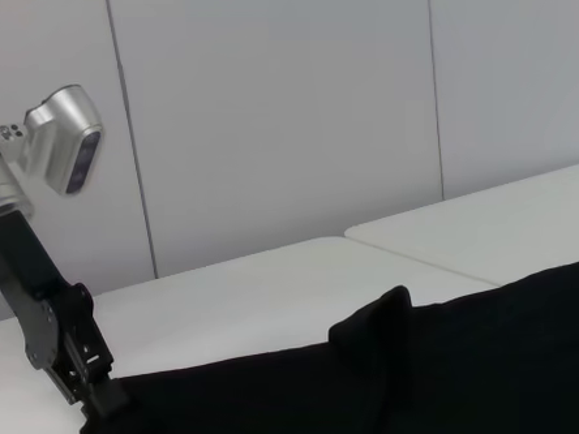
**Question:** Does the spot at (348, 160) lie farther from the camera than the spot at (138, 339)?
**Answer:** Yes

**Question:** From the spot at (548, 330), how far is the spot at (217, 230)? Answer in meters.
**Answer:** 0.439 metres

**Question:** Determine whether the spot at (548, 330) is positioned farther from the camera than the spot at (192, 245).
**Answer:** No

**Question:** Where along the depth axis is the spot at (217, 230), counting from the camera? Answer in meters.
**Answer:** 0.919 metres

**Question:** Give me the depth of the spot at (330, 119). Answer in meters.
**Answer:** 0.949 metres

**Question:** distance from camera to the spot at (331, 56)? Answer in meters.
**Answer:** 0.933 metres

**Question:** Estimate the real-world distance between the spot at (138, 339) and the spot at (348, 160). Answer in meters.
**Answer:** 0.399 metres

